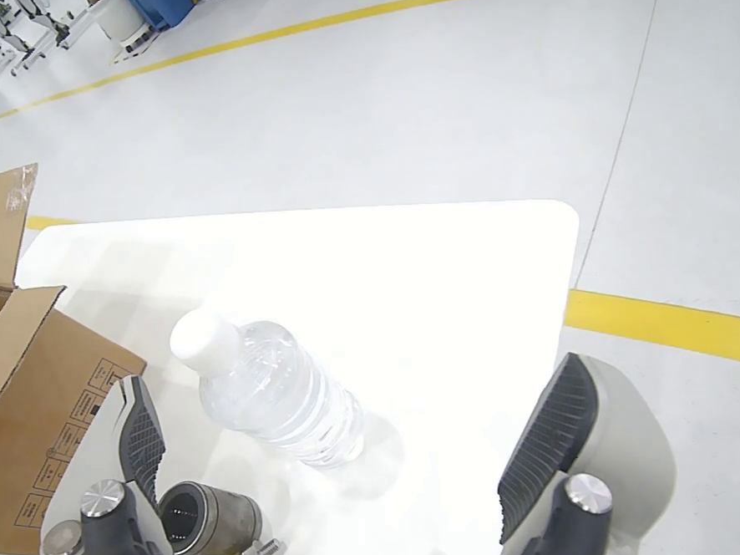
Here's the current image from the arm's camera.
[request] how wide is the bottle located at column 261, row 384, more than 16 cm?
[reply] No.
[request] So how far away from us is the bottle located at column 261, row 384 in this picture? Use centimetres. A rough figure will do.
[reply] 22 cm or so.
